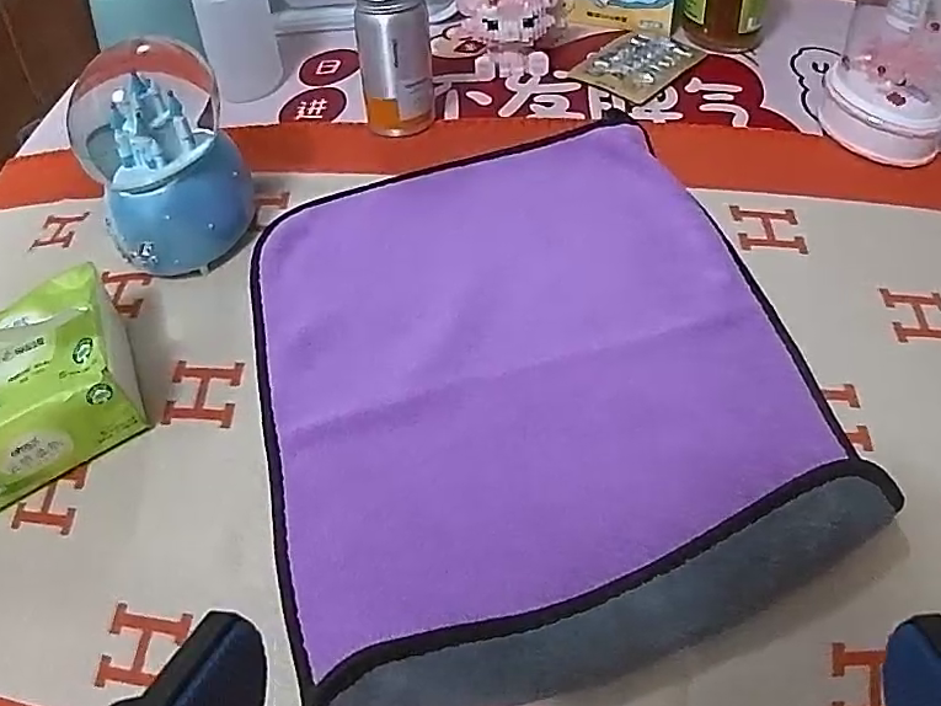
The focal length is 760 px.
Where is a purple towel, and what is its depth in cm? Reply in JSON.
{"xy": [523, 388], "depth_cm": 39.8}
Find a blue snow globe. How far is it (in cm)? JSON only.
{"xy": [166, 166], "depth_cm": 39.5}
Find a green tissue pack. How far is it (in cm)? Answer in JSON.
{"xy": [19, 394], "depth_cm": 31.8}
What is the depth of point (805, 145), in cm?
54.0
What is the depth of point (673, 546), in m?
0.349
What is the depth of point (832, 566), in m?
0.349
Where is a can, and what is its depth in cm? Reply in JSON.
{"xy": [394, 59], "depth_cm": 47.7}
